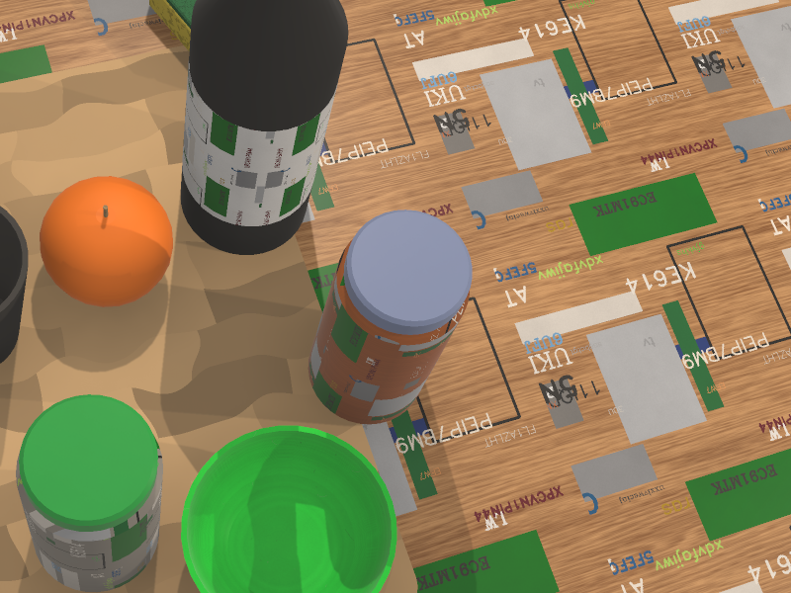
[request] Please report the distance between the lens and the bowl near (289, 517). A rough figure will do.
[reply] 79 centimetres
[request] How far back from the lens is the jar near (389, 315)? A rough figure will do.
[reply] 68 centimetres
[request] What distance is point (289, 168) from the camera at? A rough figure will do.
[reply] 76 centimetres
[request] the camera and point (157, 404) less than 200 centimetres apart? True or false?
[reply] True
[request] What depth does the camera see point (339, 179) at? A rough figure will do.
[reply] 88 centimetres
